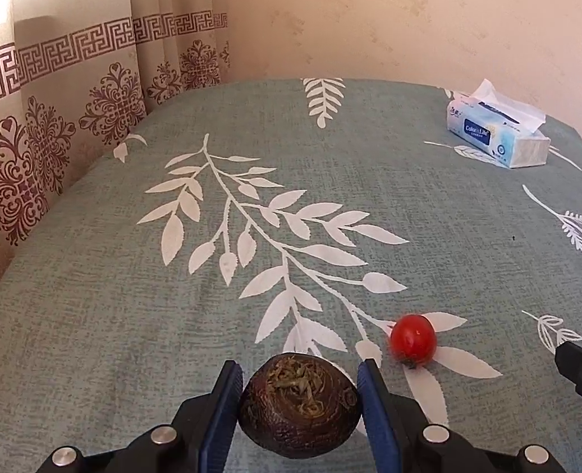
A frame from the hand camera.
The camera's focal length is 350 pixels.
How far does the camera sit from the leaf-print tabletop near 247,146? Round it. 38 cm
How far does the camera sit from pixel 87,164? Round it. 46 cm
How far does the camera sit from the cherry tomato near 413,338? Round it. 16 cm
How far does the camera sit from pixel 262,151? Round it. 37 cm
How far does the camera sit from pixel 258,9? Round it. 95 cm
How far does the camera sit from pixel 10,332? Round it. 16 cm
